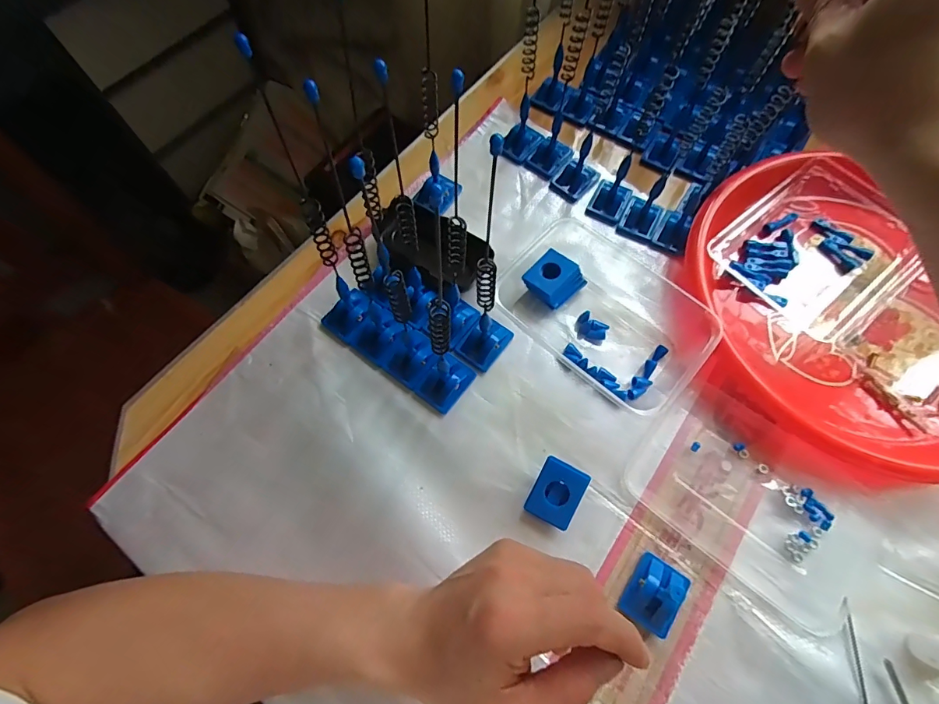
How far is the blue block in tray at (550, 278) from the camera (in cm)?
39.4
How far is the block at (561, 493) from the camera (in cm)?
33.1
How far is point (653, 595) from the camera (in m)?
0.299
